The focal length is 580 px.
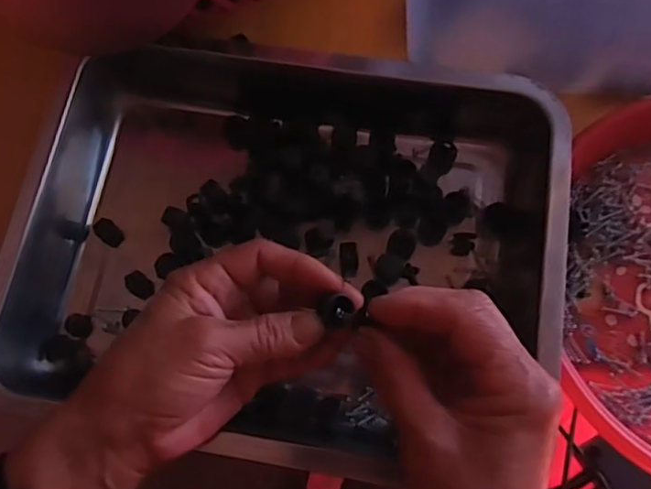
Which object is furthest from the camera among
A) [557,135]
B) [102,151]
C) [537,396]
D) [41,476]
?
[102,151]

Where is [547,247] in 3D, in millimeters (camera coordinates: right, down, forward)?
(120, 2, 317)

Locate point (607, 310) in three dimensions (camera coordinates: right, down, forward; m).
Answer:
(0.169, 0.040, 0.353)

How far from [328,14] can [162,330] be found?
0.269 m

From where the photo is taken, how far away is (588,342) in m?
0.345

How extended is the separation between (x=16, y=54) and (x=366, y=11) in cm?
26.2

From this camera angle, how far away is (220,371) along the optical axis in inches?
9.89

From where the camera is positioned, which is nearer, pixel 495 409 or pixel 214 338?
pixel 495 409

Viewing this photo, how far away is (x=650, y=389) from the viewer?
1.096ft

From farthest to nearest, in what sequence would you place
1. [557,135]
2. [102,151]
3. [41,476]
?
[102,151]
[557,135]
[41,476]

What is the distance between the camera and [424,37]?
379 millimetres

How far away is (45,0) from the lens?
1.458 ft

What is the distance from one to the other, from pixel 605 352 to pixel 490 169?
0.429 feet

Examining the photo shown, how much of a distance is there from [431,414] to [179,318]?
0.382ft

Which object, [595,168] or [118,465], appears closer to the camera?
[118,465]

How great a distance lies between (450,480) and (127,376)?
0.136m

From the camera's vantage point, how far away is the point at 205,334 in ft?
0.816

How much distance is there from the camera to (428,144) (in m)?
0.385

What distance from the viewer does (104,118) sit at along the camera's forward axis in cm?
37.8

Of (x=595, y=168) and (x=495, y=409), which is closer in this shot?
(x=495, y=409)

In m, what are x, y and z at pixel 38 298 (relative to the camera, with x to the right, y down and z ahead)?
(-0.173, 0.033, 0.345)

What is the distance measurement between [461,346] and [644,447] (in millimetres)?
158

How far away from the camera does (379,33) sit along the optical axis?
41.6 centimetres
